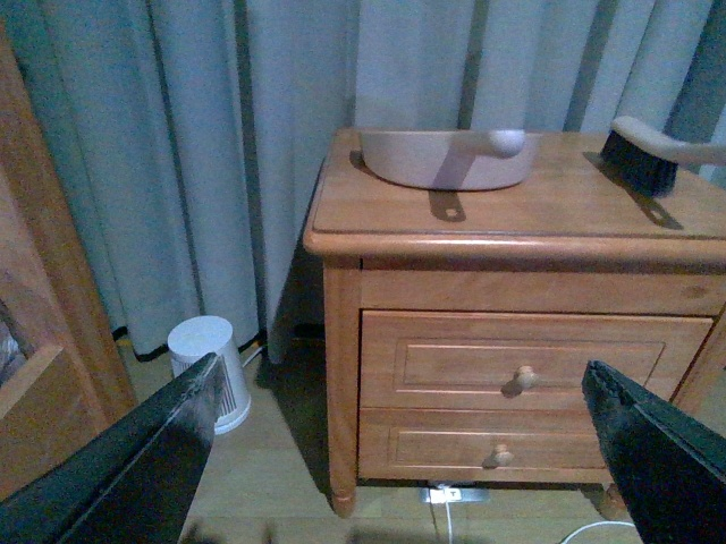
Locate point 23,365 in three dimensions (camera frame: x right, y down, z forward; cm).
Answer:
(-32.0, 8.3, 42.4)

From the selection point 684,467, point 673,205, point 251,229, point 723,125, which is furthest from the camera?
point 251,229

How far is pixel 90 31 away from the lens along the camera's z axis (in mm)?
614

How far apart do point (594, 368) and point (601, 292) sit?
410 millimetres

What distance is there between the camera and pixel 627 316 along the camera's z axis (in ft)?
1.56

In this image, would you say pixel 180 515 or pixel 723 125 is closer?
pixel 180 515

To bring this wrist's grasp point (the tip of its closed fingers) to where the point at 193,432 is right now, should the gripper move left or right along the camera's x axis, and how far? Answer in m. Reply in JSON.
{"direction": "left", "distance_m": 0.040}

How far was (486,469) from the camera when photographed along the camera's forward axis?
61.8 cm

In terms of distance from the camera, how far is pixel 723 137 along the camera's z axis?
65.5cm

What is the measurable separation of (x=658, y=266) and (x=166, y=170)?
731mm

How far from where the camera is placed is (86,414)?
1.551 feet

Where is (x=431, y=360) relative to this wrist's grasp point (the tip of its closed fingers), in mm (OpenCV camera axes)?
(70, 72, 411)

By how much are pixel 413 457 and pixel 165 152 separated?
62.3 centimetres

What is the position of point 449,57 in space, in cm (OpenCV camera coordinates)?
(12.9, -32.5, 66.1)

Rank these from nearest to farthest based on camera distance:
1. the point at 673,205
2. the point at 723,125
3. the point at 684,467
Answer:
the point at 684,467, the point at 673,205, the point at 723,125

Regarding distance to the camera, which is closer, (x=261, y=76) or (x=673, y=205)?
(x=673, y=205)

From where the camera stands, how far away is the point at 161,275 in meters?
0.86

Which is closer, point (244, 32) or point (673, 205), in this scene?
point (673, 205)

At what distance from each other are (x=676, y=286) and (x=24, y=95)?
0.62m

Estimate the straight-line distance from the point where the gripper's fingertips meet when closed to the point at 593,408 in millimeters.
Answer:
42

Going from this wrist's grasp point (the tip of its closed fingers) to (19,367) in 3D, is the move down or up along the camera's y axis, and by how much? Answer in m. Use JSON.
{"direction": "down", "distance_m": 0.063}

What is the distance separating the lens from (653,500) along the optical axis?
0.08 metres

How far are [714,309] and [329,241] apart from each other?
1.317ft

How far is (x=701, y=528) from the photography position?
0.227ft

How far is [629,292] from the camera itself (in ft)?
1.50

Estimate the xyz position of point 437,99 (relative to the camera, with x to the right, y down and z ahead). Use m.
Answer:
(0.115, -0.274, 0.691)

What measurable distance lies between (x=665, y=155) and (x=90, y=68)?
2.424 feet
